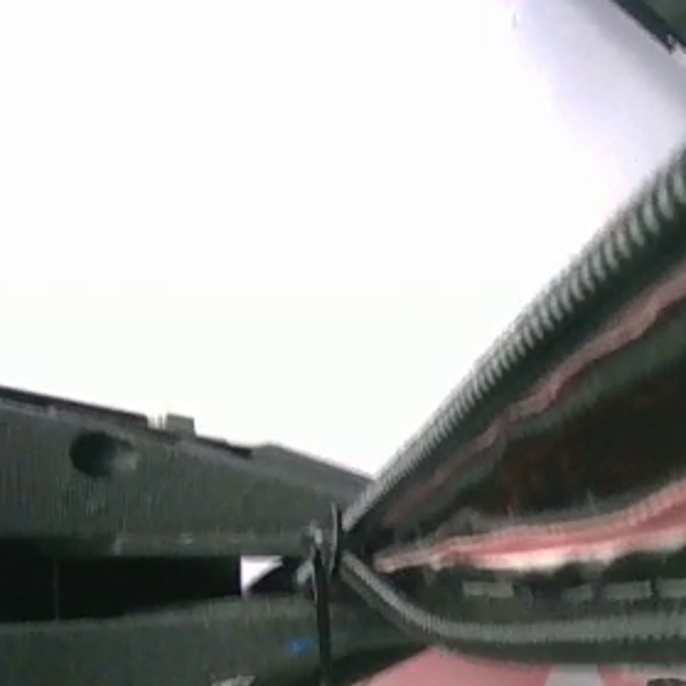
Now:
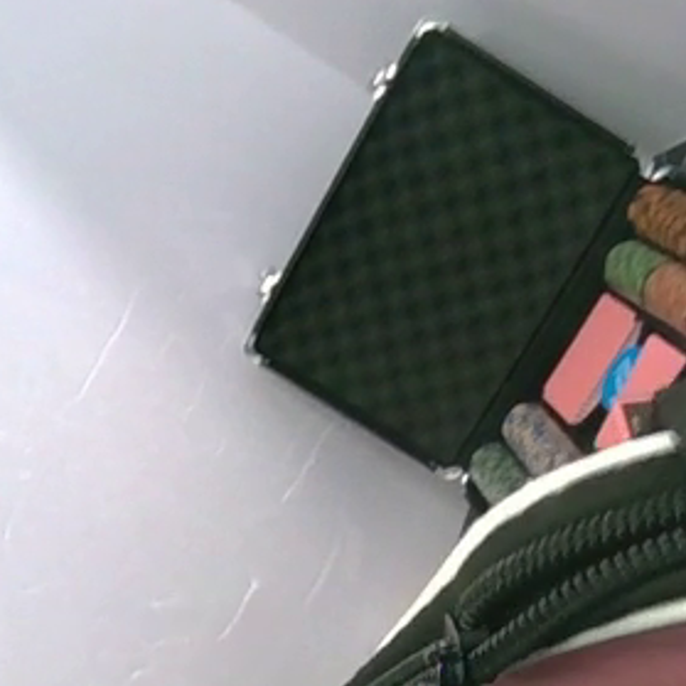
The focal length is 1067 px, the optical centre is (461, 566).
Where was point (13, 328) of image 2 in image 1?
out of view
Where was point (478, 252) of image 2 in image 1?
out of view
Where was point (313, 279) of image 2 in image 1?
out of view
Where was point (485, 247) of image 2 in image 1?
out of view
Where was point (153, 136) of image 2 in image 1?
out of view
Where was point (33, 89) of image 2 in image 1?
out of view
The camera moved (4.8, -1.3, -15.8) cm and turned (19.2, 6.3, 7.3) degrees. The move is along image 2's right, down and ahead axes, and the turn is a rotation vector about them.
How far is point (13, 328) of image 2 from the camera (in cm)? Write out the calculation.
Same point in image 1: out of view, so can't triangulate
Estimated depth ≈ 81.8 cm
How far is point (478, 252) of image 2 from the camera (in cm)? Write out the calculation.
Same point in image 1: out of view, so can't triangulate
Estimated depth ≈ 84.9 cm
